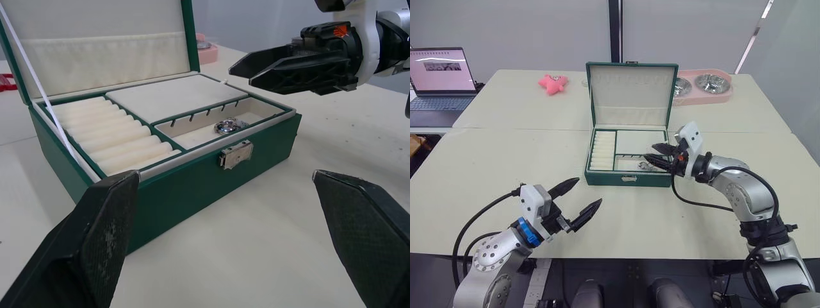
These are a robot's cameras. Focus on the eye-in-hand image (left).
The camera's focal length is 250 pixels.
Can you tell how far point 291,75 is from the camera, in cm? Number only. 21.2
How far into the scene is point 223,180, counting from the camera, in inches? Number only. 8.9
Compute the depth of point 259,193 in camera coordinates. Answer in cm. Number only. 25.2
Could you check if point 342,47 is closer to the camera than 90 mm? nope
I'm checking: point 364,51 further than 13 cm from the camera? yep
